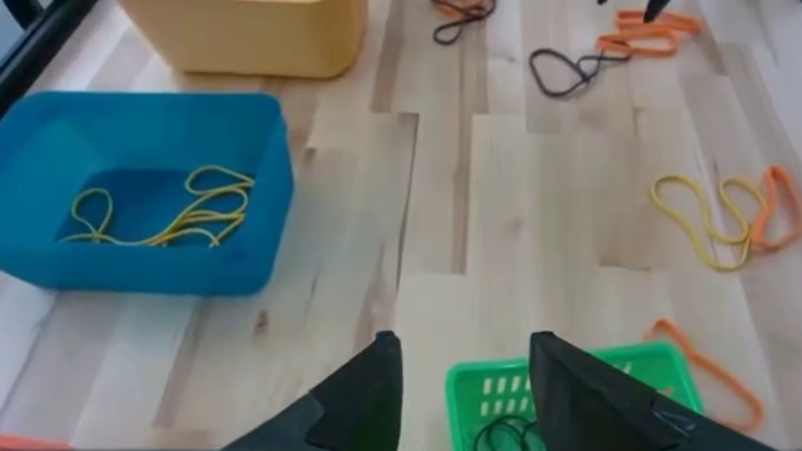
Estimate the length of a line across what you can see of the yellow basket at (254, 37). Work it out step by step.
Physical size ≈ 17.9 cm
Edges: (147, 38), (360, 38)
Size in the image = 360 − 147 = 213 px
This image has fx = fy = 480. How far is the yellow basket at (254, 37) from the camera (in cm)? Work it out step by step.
Depth = focal length × physical size ÷ size in the image = 480 × 17.9 ÷ 213 = 40.3 cm
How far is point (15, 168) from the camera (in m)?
0.31
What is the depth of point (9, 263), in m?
0.28
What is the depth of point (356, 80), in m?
0.42
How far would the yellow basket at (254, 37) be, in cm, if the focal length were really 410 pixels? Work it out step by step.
Depth = focal length × physical size ÷ size in the image = 410 × 17.9 ÷ 213 = 34.5 cm
